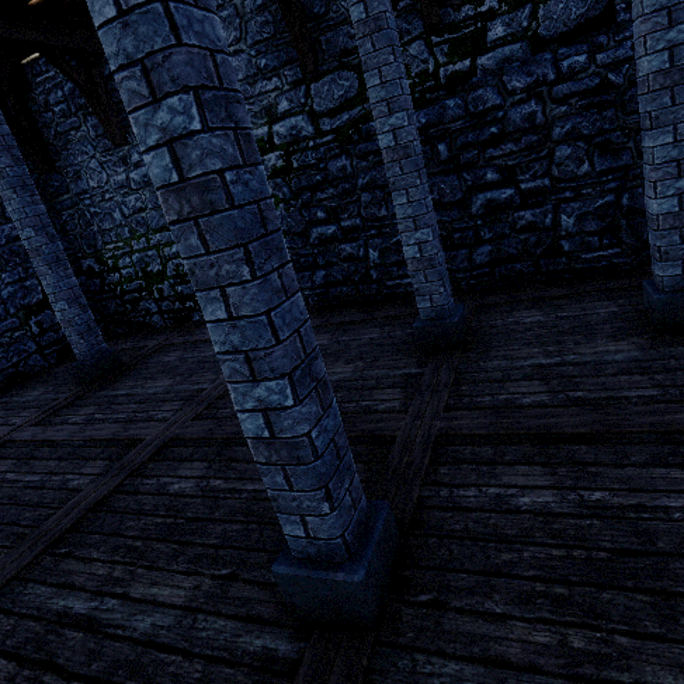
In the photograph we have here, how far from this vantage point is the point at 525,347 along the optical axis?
481 cm

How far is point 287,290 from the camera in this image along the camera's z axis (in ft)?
6.88

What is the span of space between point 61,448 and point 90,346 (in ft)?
8.35

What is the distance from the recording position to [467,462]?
3.44 metres

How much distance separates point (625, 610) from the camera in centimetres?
219

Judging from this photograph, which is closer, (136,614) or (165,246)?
(136,614)

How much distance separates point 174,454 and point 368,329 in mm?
3100

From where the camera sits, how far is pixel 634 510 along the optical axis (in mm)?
2640

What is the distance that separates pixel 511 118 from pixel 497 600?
18.9 ft

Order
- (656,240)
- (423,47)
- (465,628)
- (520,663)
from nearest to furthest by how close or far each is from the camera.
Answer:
(520,663) → (465,628) → (656,240) → (423,47)

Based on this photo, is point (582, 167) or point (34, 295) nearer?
point (582, 167)

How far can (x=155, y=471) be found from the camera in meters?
4.64

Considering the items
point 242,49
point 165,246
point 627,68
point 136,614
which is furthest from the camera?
point 165,246

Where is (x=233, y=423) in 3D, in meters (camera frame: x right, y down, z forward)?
(-1.15, 0.85, 5.03)

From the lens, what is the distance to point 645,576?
2293 millimetres

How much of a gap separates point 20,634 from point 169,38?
12.1 ft

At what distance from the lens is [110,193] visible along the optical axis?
951 centimetres

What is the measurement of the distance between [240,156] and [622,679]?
270cm

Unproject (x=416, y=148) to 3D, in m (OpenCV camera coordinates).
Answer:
(0.79, -2.05, 4.53)

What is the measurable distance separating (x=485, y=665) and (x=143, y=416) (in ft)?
16.4

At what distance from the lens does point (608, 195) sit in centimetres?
562

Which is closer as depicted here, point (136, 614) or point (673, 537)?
point (673, 537)

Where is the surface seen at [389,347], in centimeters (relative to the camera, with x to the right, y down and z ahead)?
(63, 5, 583)
